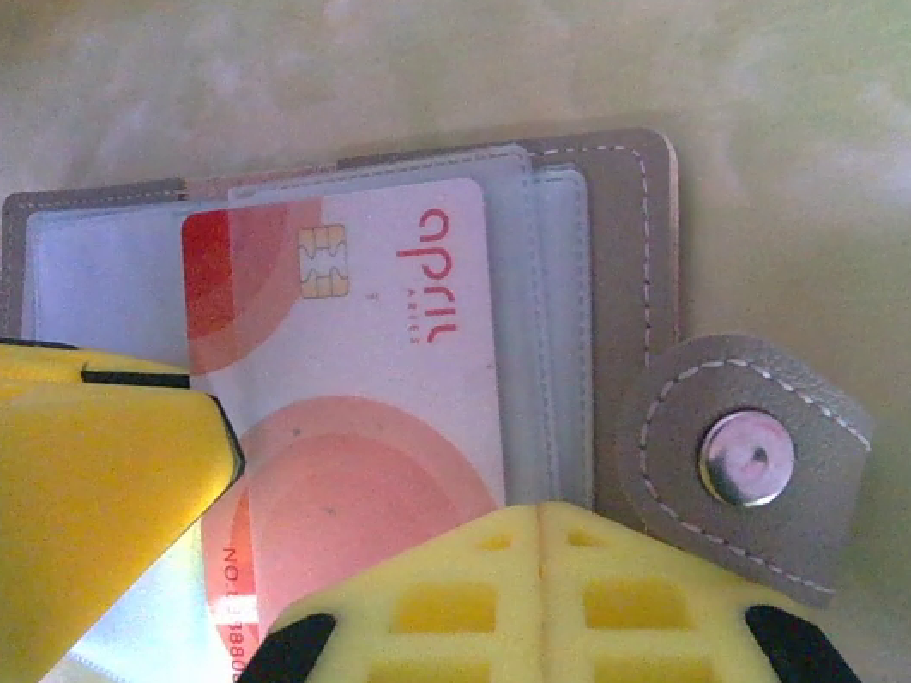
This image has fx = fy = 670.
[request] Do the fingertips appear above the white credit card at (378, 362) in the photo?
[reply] No.
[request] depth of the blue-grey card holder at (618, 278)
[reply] Approx. 9.1 cm.
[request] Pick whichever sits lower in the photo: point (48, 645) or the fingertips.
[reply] Point (48, 645).
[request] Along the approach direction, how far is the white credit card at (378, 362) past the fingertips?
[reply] Approx. 1.6 cm.
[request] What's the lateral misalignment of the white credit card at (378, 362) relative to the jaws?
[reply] Left: 2.4 cm.
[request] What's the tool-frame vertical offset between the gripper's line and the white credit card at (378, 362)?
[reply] Up: 1.9 cm.
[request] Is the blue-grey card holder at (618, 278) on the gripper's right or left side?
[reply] Right.
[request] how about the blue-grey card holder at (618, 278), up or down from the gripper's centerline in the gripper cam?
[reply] Up.
